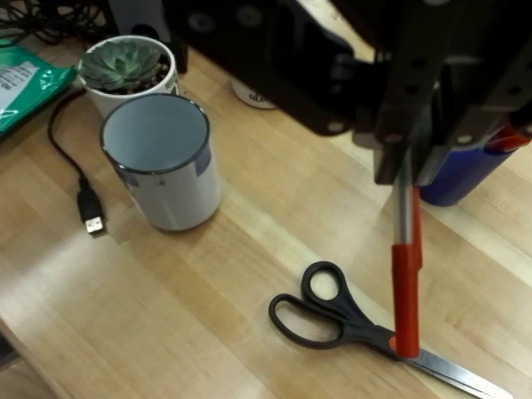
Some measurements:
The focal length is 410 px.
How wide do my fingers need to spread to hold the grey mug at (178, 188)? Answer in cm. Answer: I'd put it at 7.5 centimeters.
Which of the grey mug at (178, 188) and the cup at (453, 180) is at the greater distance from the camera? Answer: The cup is the farther one.
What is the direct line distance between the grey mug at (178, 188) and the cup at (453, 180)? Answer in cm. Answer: Approximately 24.2 centimeters.
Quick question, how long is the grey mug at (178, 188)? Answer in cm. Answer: It comes to about 11.7 centimeters.
